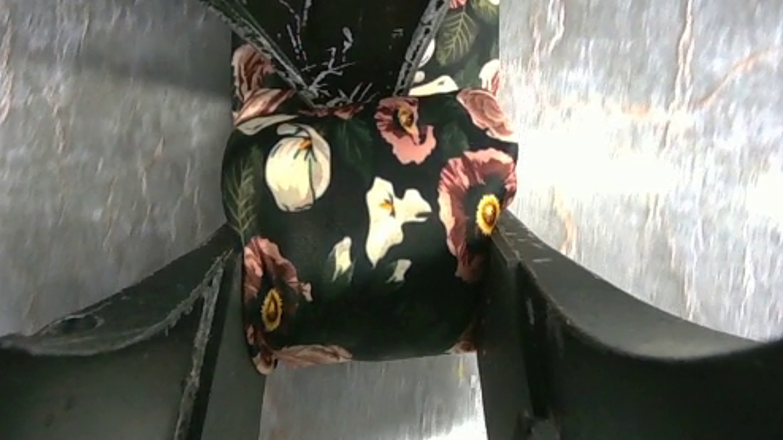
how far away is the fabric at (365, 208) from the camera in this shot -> 117 mm
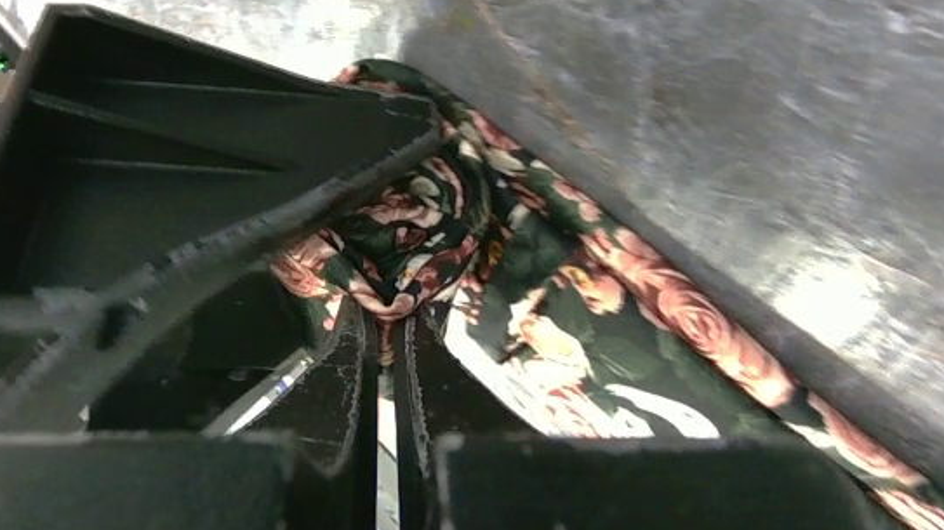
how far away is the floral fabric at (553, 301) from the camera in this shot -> 143 mm
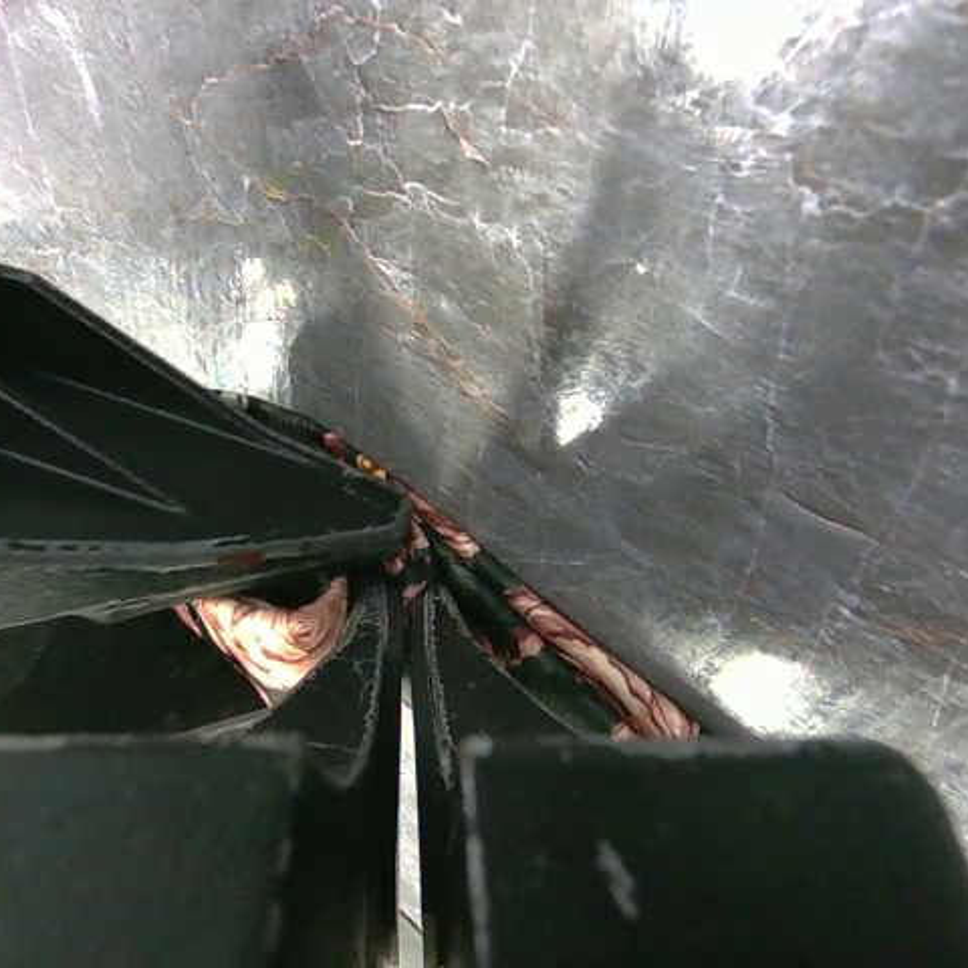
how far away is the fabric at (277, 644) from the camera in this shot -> 125 mm
